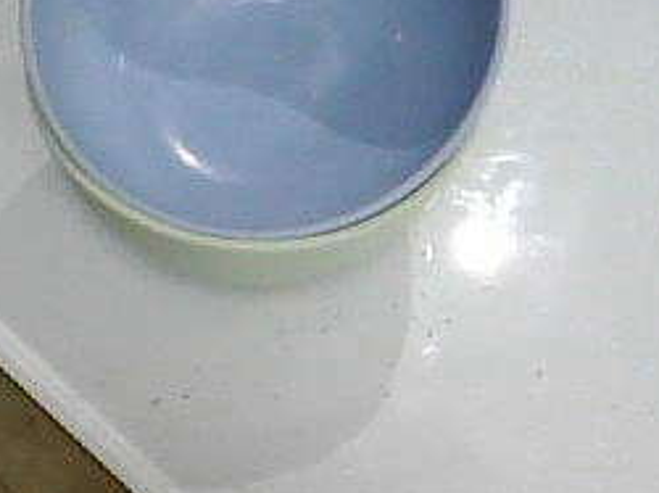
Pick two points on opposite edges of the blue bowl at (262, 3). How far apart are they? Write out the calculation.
Real size ≈ 13.3 cm
Opposite edges: (22, 14), (499, 14)
Size in pixels = 499 − 22 = 477 px
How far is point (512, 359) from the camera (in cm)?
39.5
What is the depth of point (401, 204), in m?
0.349
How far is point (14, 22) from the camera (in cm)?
45.6
